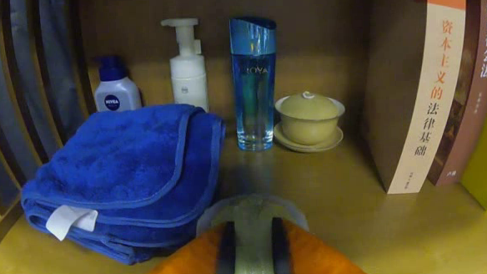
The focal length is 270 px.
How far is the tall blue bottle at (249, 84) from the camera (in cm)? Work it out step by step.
Actual size: about 4.9 cm
Opposite edges: (233, 84), (273, 84)
Size in the image = 273 - 233 = 40 px
Distance = focal length * actual size / size in the image = 270 * 4.9 / 40 = 33.1 cm
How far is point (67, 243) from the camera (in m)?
0.18
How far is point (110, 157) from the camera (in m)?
0.21
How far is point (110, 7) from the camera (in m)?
0.34
